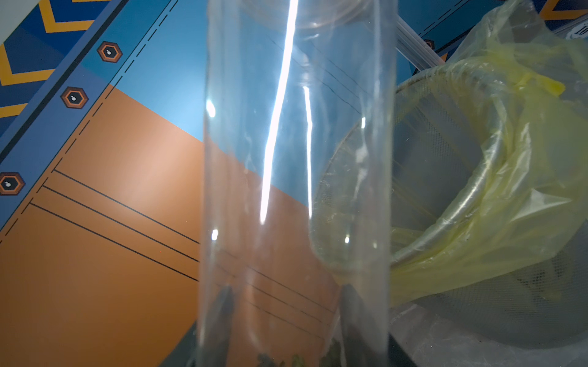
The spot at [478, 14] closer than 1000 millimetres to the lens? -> yep
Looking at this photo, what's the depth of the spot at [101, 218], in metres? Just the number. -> 0.442
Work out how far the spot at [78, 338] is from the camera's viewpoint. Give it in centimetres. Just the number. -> 42.5
